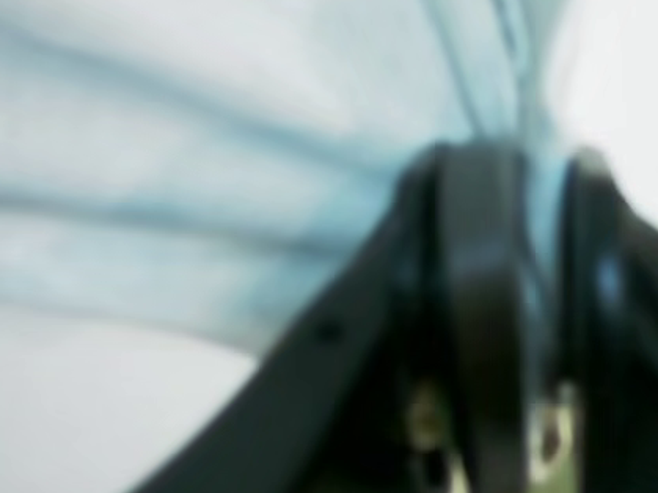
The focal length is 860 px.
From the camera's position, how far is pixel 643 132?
22.8 cm

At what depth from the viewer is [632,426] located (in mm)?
90

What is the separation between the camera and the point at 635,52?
212mm

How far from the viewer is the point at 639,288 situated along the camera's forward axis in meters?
0.09

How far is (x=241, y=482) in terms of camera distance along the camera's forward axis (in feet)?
0.23
